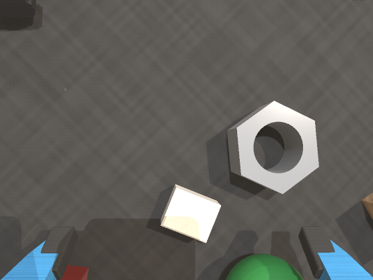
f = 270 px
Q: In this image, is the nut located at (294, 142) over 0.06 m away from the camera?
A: Yes
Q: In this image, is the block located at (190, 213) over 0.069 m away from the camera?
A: Yes
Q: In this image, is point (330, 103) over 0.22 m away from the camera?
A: No
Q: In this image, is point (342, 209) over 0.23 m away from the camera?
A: No
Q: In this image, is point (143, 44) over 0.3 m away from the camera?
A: No
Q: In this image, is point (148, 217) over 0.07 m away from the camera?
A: Yes
